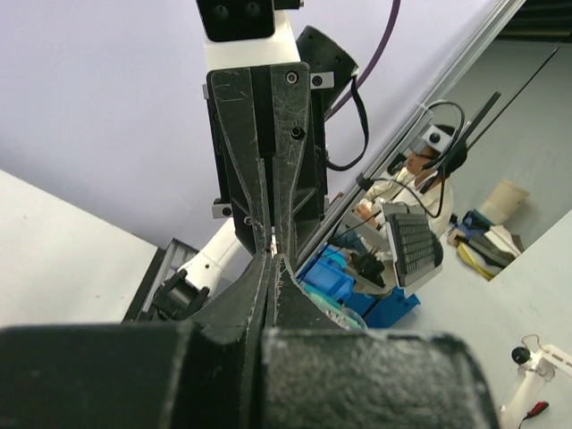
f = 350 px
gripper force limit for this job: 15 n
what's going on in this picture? a wrist camera looks past dark gripper fingers at another black and white robot arm near a pale table, with a person and some blue containers in the tilted background.
What's the depth to the point at pixel (274,240), in millimetres? 166
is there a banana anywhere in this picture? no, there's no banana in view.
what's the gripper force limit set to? 15 n
Along the viewing direction, how far away is the point at (476,264), in millimetres? 2449
Distance to the point at (432,287) exceeds distance to the point at (219,368) by how much, in millimetres? 2609
camera to the point at (113,70) longer than camera to the point at (242,89)? Yep.
